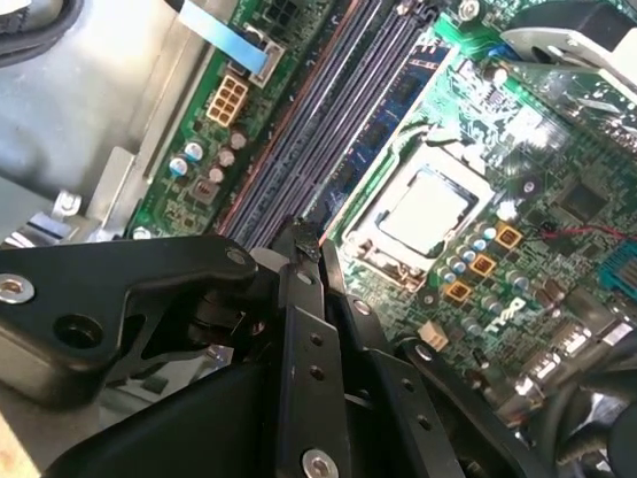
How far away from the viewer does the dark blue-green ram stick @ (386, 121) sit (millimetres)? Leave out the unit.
199
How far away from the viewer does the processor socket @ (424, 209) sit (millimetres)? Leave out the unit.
218
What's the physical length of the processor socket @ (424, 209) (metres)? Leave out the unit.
0.067
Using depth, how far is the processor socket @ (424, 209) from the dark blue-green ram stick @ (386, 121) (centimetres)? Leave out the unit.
4.7
